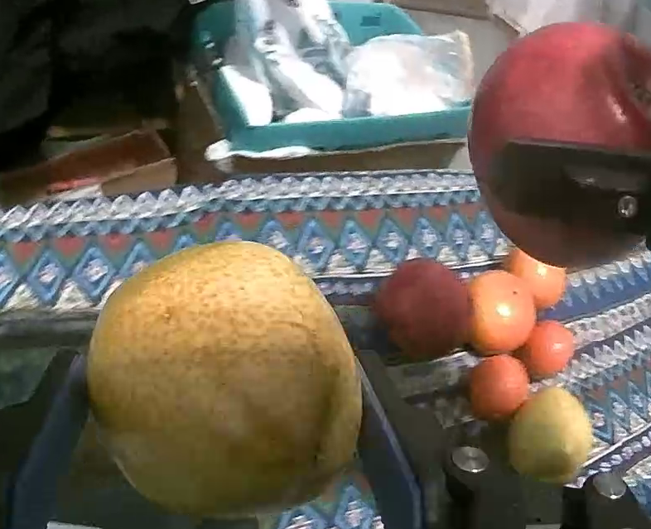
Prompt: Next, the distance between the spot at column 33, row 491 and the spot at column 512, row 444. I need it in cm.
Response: ~32.9 centimeters

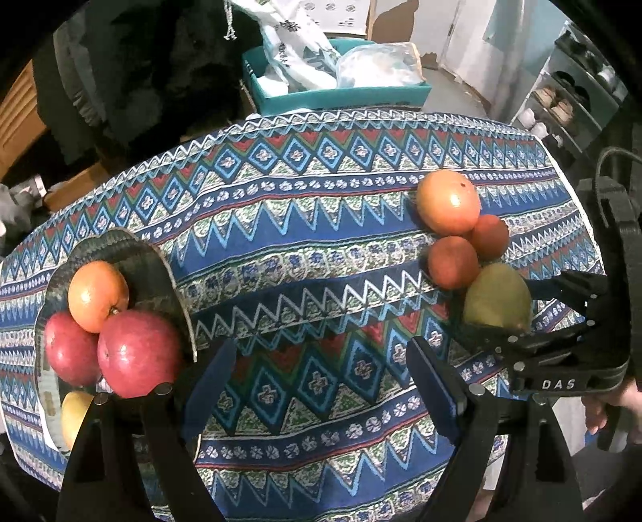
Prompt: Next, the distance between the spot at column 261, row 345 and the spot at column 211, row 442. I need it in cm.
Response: ~9.2 centimeters

